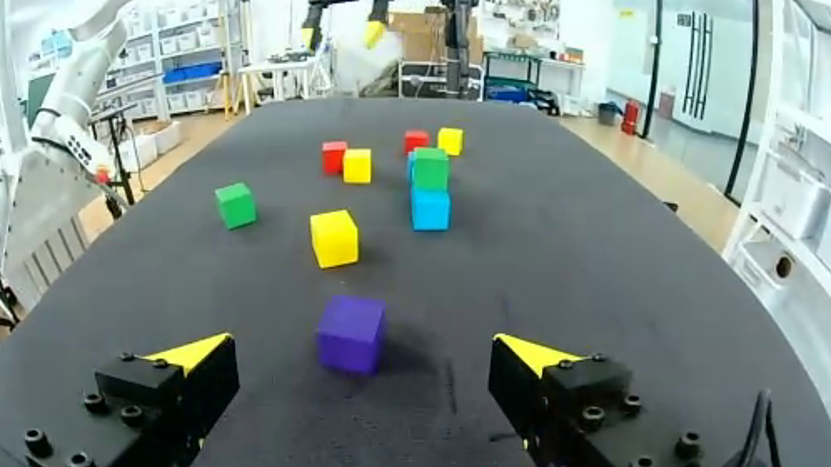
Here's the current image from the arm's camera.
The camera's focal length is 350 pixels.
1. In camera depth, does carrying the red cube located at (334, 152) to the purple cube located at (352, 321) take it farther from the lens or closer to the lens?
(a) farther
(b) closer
b
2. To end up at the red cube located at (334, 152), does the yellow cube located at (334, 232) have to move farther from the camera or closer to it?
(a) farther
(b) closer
a
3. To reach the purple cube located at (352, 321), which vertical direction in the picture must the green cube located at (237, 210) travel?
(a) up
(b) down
b
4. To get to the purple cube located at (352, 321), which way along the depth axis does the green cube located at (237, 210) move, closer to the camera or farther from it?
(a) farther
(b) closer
b
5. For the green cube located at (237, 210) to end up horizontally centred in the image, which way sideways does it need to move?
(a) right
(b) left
a
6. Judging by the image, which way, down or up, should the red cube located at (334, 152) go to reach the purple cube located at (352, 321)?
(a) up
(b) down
b
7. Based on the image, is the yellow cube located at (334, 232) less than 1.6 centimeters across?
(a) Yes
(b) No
b
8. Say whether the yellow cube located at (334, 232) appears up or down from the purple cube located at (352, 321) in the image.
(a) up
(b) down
a
